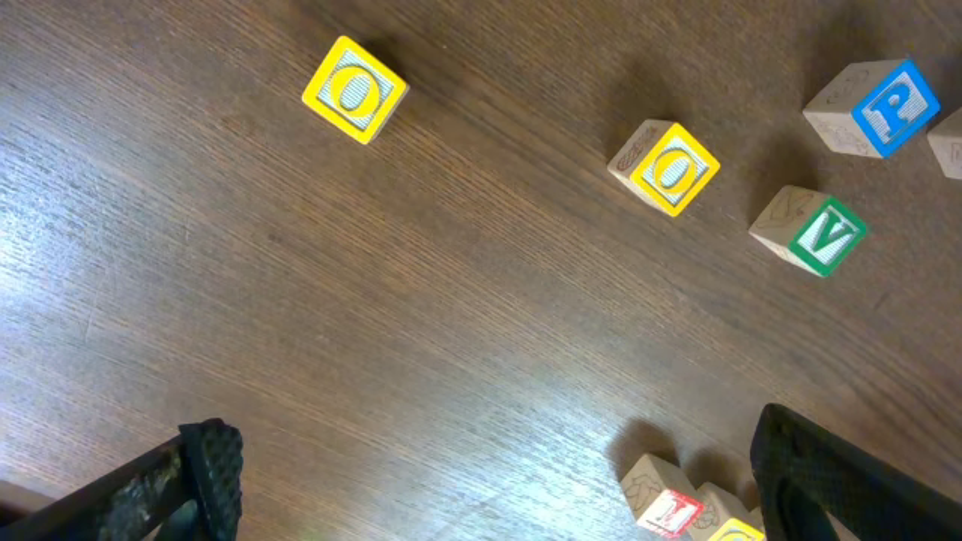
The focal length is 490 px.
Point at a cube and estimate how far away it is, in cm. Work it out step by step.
Pixel: (877, 104)
Endpoints: (842, 72), (904, 142)
Apparent size = sqrt((904 - 842)**2 + (142 - 72)**2) = 94 px
Actual size ~ 4.2 cm
Depth = focal length * actual size / apparent size = 490 * 4.2 / 94 = 21.9 cm
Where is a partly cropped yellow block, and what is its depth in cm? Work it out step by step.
Pixel: (663, 164)
Endpoints: (632, 137), (697, 193)
Apparent size = sqrt((697 - 632)**2 + (193 - 137)**2) = 86 px
Actual size ~ 3.9 cm
Depth = focal length * actual size / apparent size = 490 * 3.9 / 86 = 22.2 cm
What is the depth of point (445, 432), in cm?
28.3
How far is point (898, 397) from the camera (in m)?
0.30
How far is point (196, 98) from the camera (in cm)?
21.4
